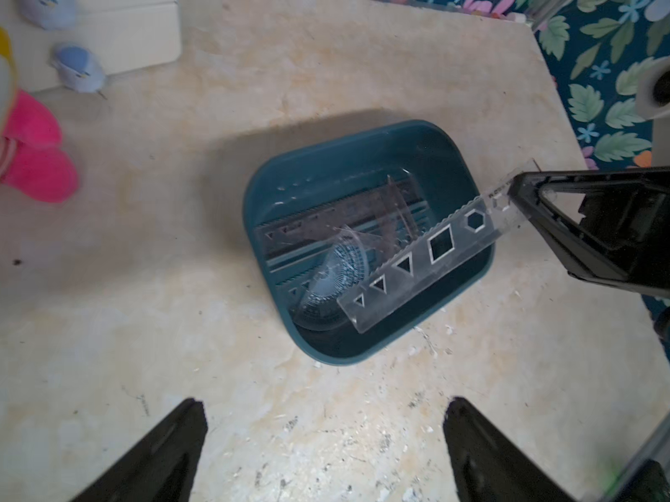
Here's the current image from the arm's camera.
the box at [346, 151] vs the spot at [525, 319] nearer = box at [346, 151]
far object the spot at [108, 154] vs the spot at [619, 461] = spot at [619, 461]
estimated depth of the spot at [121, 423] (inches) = 7.9
